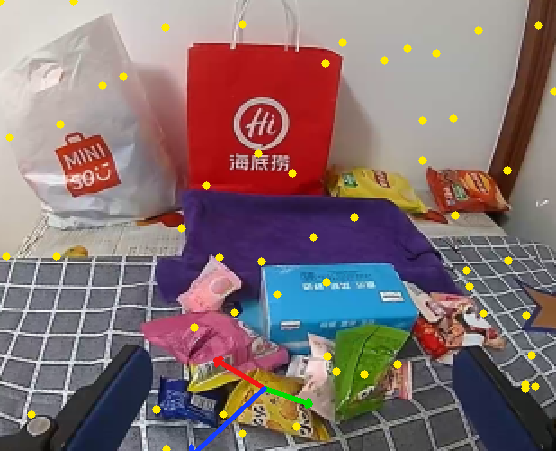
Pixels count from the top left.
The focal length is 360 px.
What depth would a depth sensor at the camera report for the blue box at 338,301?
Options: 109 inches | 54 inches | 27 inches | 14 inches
14 inches
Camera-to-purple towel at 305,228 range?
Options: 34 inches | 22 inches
22 inches
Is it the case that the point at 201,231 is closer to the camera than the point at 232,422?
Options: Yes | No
No
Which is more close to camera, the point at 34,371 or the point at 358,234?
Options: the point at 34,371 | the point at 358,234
the point at 34,371
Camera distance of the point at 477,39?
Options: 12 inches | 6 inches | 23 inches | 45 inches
23 inches
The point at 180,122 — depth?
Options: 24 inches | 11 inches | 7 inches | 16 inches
24 inches
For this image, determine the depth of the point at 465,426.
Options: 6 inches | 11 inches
11 inches
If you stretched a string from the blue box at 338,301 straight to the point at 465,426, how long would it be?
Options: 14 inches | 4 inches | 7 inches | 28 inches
7 inches
